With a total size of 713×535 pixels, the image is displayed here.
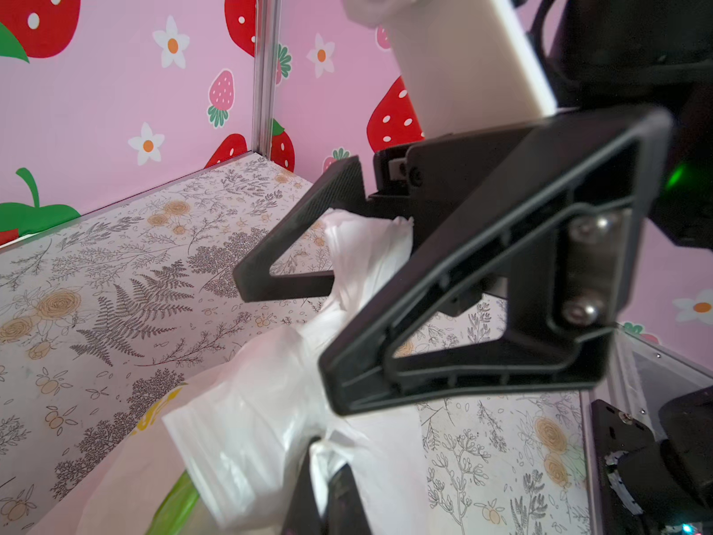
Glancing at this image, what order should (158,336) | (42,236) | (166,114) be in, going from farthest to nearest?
1. (166,114)
2. (42,236)
3. (158,336)

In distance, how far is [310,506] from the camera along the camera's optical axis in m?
0.06

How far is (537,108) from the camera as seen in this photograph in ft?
0.34

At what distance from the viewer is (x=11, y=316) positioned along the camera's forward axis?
0.28m

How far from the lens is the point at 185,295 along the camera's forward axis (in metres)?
0.36

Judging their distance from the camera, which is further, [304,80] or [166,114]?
[304,80]

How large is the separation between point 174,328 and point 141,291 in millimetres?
72

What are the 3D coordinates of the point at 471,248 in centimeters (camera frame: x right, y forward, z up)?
(2.5, 6.8, 0.4)

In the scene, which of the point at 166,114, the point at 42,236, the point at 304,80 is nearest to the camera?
the point at 42,236

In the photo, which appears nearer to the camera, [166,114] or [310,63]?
[166,114]

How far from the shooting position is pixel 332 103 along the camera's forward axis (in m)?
0.62

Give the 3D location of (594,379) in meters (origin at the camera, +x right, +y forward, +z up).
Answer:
(0.063, 0.086, -0.028)

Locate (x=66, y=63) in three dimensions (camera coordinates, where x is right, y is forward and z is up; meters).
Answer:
(-0.360, 0.347, 0.237)

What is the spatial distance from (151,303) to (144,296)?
0.57 inches

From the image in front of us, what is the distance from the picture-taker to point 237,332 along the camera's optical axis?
34.9 centimetres

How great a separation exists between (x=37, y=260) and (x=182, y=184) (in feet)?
0.79

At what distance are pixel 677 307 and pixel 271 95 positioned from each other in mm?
832

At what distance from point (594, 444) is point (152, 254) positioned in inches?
24.22

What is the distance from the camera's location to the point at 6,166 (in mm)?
330

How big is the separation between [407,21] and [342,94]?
1.817 feet

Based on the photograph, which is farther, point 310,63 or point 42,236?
point 310,63

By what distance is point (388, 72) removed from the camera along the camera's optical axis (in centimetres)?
54.6

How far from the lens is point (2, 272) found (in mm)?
311
